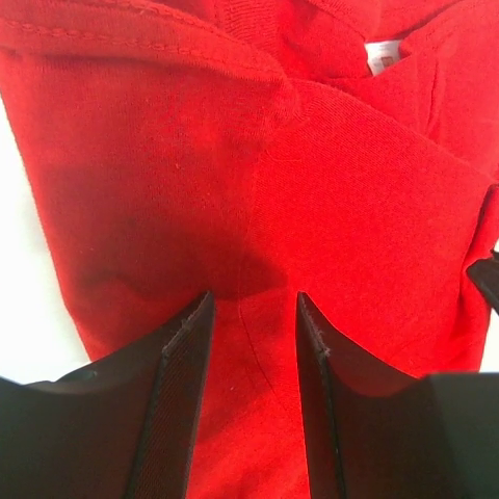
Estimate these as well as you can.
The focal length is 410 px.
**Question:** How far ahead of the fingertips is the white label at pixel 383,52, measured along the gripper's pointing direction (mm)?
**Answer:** 74

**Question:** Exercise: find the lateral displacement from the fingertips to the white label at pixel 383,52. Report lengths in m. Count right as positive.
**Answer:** 0.049

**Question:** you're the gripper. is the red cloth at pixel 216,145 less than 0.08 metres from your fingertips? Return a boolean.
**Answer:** True

